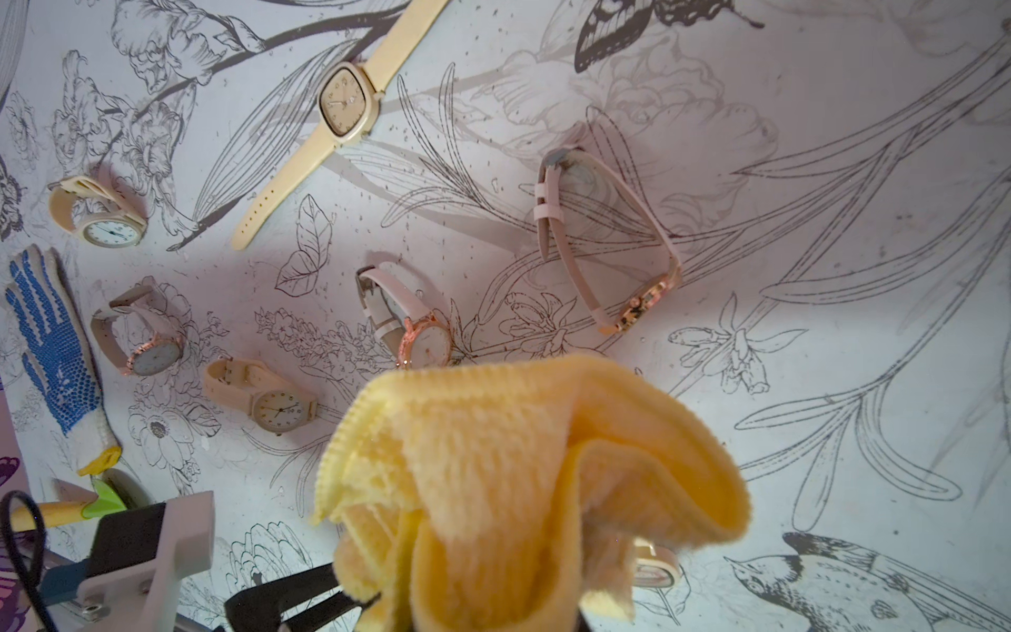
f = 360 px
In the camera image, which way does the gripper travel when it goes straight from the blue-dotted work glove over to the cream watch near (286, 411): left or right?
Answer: right
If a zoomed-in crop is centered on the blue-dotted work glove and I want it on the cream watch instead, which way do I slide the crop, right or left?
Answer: right
